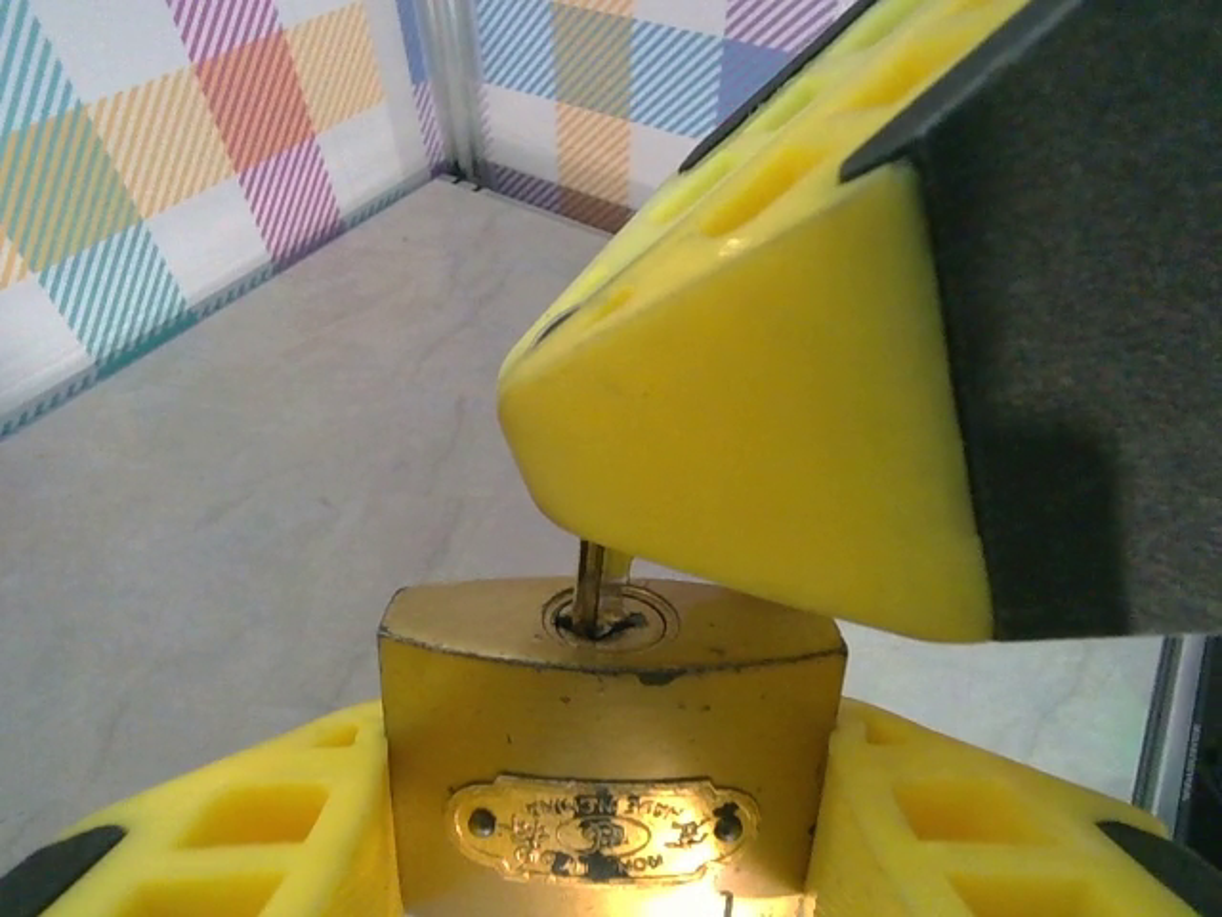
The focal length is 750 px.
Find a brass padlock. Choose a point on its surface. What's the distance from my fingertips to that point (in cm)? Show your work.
Where the fingertips would meet: pixel (606, 744), depth: about 9.3 cm
Brass padlock: pixel (611, 747), depth: about 7.1 cm
Ahead = object depth - fingertip depth = 7.1 - 9.3 = -2.2 cm
Right of the fingertips: about 0.0 cm
Down from the fingertips: about -0.8 cm
Total distance = sqrt(ahead^2 + right^2 + down^2) = sqrt((-2.2)^2 + 0.0^2 + (-0.8)^2) = 2.3 cm
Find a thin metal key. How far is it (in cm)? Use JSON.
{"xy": [594, 583], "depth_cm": 7.7}
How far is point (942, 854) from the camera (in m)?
0.058
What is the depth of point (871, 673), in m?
0.403
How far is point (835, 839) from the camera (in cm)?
6.1
